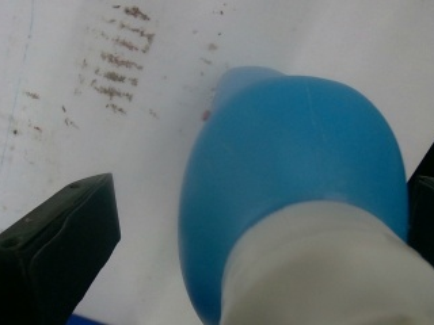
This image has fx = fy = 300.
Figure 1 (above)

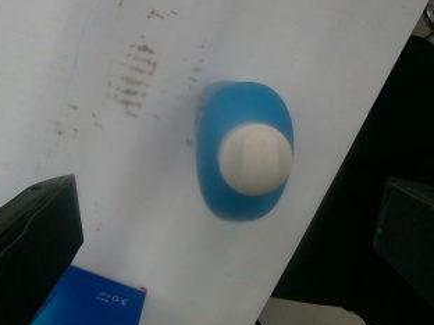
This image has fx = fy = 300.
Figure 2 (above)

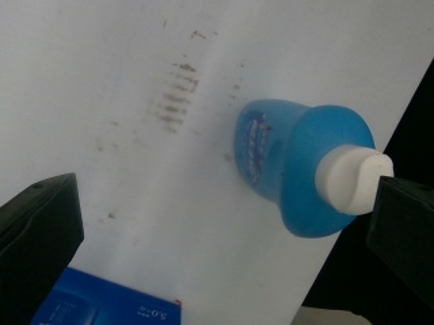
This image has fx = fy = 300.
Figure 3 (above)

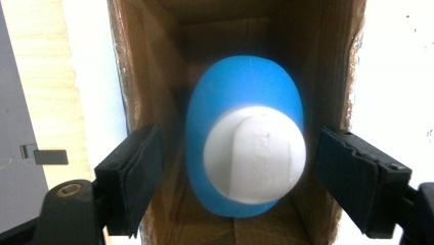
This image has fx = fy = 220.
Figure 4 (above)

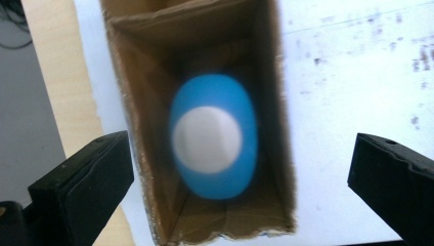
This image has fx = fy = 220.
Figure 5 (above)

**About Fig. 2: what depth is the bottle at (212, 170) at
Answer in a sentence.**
That's 0.153 metres.

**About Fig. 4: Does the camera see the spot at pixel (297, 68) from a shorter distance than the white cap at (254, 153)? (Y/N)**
N

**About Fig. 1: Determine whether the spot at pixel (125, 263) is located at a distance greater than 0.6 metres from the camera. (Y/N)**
N

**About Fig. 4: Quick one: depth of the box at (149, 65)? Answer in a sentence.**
The camera is 0.119 metres from the box at (149, 65).

